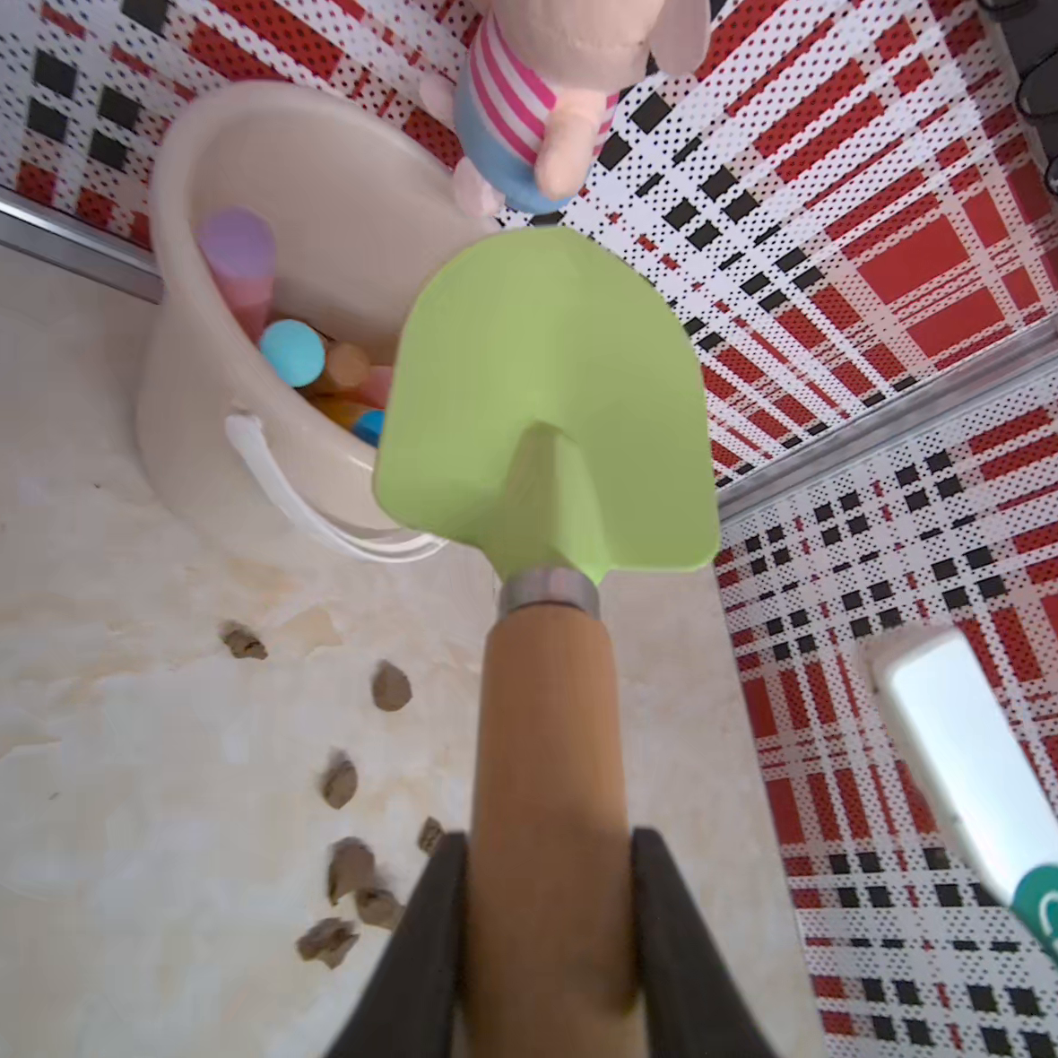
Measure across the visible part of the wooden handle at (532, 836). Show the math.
Real span: about 2.2 cm
Edges: (470, 839), (629, 832)
Span in pixels = sqrt((629 - 470)^2 + (839 - 832)^2) = 159 px
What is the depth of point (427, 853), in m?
0.390
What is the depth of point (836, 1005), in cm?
65.0
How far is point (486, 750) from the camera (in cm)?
9.1
